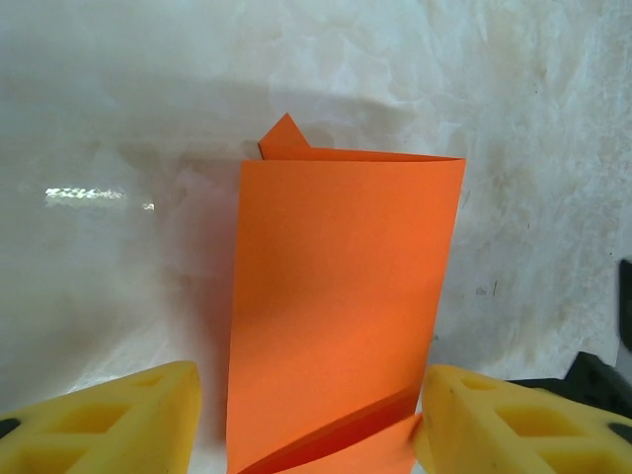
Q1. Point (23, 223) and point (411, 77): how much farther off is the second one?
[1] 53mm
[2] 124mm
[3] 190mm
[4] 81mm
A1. [4]

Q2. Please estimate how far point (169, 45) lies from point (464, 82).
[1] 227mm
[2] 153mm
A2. [2]

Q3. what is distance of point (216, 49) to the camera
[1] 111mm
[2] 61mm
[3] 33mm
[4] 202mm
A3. [1]

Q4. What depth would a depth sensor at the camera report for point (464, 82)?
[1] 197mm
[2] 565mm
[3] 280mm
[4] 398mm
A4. [1]

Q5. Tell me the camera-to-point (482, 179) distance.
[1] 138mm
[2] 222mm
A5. [2]

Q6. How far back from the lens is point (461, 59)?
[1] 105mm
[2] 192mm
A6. [2]

